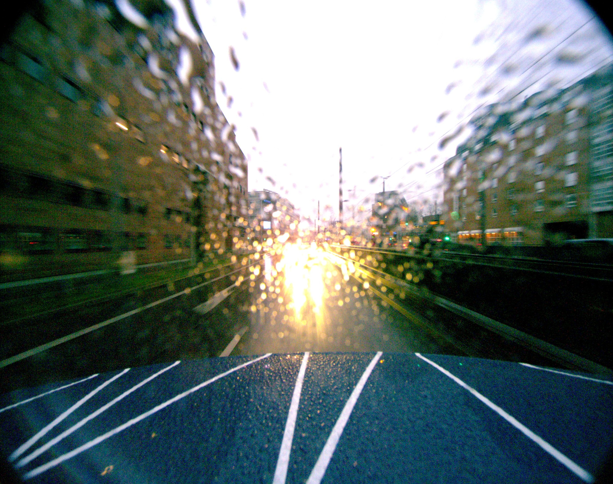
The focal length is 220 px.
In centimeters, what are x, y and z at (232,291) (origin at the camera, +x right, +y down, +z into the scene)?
(-271, 170, 771)

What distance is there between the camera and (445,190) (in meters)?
55.2

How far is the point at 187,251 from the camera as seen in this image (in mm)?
17530

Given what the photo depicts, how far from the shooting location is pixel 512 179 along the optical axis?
36.8 meters

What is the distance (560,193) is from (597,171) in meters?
4.06

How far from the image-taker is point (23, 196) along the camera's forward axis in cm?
761

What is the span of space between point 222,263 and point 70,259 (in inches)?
340

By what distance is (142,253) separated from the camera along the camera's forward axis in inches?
506

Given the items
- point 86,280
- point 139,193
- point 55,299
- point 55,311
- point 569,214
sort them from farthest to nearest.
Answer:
1. point 569,214
2. point 139,193
3. point 86,280
4. point 55,299
5. point 55,311

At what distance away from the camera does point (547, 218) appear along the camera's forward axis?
31.2 m

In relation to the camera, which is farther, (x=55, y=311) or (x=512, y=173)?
(x=512, y=173)

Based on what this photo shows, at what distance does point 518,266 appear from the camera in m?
11.8

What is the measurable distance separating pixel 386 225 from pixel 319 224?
1338 centimetres

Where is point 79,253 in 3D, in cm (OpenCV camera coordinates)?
(-997, 40, 939)

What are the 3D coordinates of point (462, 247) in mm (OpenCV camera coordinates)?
(15163, 281, 21095)

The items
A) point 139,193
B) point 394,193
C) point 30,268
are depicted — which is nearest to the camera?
point 30,268

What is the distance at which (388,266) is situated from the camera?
6.70m

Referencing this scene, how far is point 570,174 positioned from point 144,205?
157 ft

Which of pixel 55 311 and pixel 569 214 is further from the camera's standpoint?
pixel 569 214

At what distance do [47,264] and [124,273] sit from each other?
308 centimetres

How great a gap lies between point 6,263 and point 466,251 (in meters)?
28.5

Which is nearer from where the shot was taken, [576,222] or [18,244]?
[18,244]

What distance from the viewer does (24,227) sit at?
7630mm
